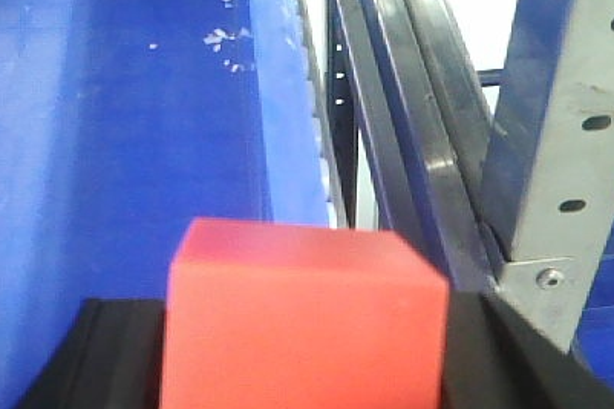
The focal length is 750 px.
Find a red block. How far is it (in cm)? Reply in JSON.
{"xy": [307, 331], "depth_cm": 8.7}
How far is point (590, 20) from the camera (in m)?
0.274
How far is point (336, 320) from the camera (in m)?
0.087
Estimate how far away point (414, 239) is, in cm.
44.5
